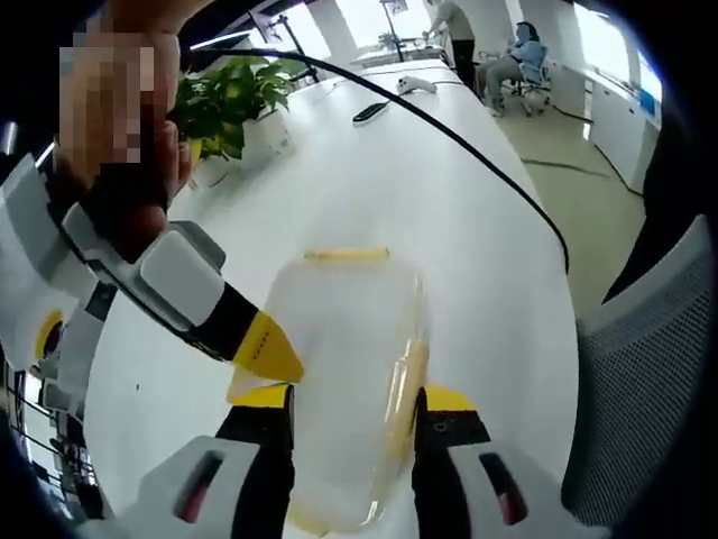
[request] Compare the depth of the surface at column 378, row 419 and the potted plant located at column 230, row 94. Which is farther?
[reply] the potted plant located at column 230, row 94
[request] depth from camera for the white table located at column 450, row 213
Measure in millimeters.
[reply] about 246 mm
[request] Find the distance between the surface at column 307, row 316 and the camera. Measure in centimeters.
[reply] about 23.2 cm
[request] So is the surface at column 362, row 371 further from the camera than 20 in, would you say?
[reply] nope
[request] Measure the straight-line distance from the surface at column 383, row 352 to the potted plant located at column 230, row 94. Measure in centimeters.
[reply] about 53.3 cm
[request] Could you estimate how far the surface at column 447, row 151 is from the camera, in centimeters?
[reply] about 31.6 cm
